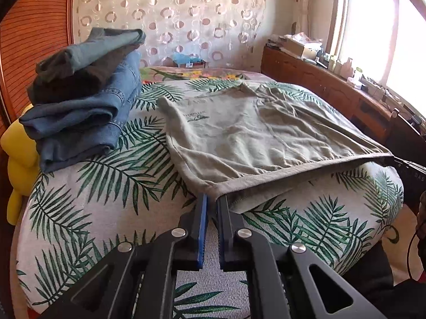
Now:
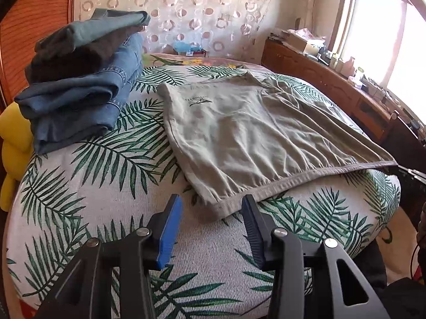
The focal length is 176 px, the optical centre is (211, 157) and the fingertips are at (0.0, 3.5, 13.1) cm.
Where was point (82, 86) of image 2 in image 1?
[82, 108]
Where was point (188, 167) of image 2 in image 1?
[190, 181]
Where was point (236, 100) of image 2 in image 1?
[232, 113]
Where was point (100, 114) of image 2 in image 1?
[102, 134]
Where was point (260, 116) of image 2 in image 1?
[257, 127]
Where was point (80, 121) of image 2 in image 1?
[83, 141]
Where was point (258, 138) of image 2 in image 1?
[256, 149]
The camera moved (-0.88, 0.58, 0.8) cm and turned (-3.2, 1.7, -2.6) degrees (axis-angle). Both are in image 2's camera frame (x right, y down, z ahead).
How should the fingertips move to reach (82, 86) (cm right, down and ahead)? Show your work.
In image 1: (82, 108)
Lens distortion: too large to triangulate
Estimated depth ≈ 14.1 cm
Right of the camera ≈ -14.2 cm
Down from the camera ≈ -7.8 cm
Offset = (right, down, depth) - fingertips = (-14.2, -7.8, 14.1) - (0.0, 3.5, 13.1) = (-14.2, -11.3, 1.0) cm
Between the fingers? no
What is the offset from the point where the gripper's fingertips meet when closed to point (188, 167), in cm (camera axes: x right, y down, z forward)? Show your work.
In image 1: (190, 181)
Lens distortion: small
Without the rotation = (190, 181) rotated by (3.2, -1.7, 2.6) degrees = (184, 170)
Shift in x = 184 - 188 = -4 px, too small to triangulate
Estimated depth ≈ 16.5 cm
Right of the camera = (x - centre x) × depth / focal length = (188 - 211) × 16.5 / 176 = -2.2 cm
Down from the camera = (y - centre y) × depth / focal length = (167 - 157) × 16.5 / 176 = 0.9 cm
Offset = (right, down, depth) - fingertips = (-2.2, 0.9, 16.5) - (0.0, 3.5, 13.1) = (-2.2, -2.6, 3.4) cm
Between the fingers? no
